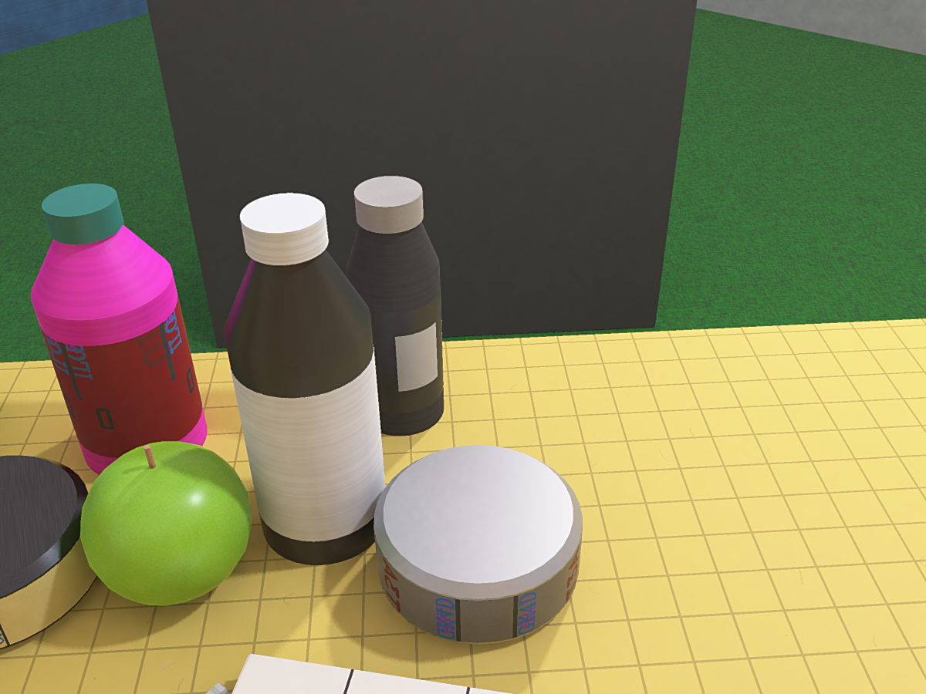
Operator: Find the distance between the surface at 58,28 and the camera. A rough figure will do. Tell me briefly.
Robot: About 134 inches from the camera.
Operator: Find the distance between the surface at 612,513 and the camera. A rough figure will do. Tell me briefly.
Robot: About 17 inches from the camera.
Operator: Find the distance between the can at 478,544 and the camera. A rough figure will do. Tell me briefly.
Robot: About 15 inches from the camera.
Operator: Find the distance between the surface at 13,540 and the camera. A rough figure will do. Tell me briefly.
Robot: About 15 inches from the camera.
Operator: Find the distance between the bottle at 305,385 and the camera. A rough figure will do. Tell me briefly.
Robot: About 14 inches from the camera.
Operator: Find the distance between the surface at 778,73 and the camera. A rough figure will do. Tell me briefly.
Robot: About 120 inches from the camera.
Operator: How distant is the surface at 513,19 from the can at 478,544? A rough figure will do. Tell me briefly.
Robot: Best guess: 51 inches.
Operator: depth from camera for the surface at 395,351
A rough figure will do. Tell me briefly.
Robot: That's 17 inches.
